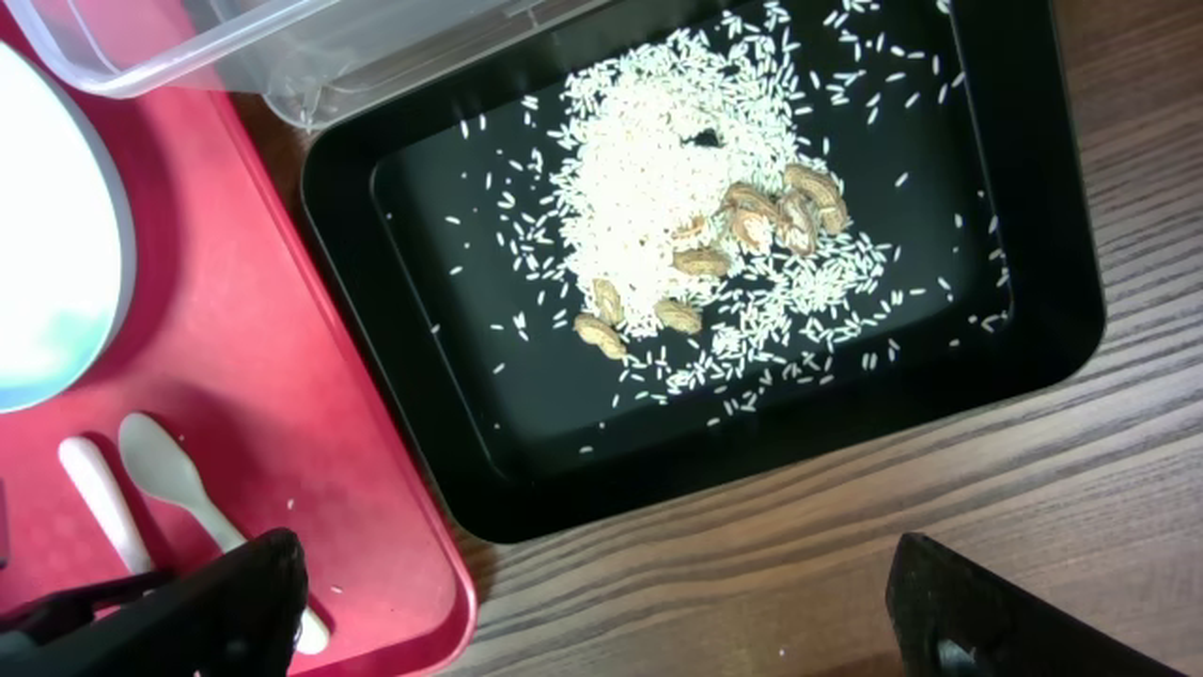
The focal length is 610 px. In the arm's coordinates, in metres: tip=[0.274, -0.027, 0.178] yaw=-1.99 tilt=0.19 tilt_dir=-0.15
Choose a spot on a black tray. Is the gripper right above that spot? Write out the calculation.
Black tray: pixel (499, 431)
Where the gripper would land: (619, 317)
Offset right in the picture ≈ -0.057 m
Offset up in the picture ≈ -0.058 m
Picture right, in the arm's axes = (cos(yaw), sin(yaw)) = (cos(-1.99), sin(-1.99)) = (-0.407, -0.913)
Picture up, in the arm's axes = (-sin(yaw), cos(yaw)) = (0.913, -0.407)
Move = offset right × picture right + offset up × picture up = -0.057 × (-0.407, -0.913) + (-0.058) × (0.913, -0.407) = (-0.030, 0.076) m
Goal = tip + move = (0.274, -0.027) + (-0.030, 0.076) = (0.244, 0.049) m
Distance to move = √((-0.030)² + 0.076²) = 0.082 m
Lined up (within 0.02 m)? 0.082 ≥ 0.02, so no
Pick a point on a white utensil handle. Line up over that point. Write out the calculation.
White utensil handle: pixel (81, 459)
Where the gripper would land: (619, 317)
Offset right in the picture ≈ -0.275 m
Offset up in the picture ≈ -0.080 m
Picture right, in the arm's axes = (cos(yaw), sin(yaw)) = (cos(-1.99), sin(-1.99)) = (-0.407, -0.913)
Picture up, in the arm's axes = (-sin(yaw), cos(yaw)) = (0.913, -0.407)
Move = offset right × picture right + offset up × picture up = -0.275 × (-0.407, -0.913) + (-0.080) × (0.913, -0.407) = (0.039, 0.284) m
Goal = tip + move = (0.274, -0.027) + (0.039, 0.284) = (0.313, 0.257) m
Distance to move = √(0.039² + 0.284²) = 0.287 m
Lined up to begin with (within 0.02 m)? 0.287 ≥ 0.02, so no
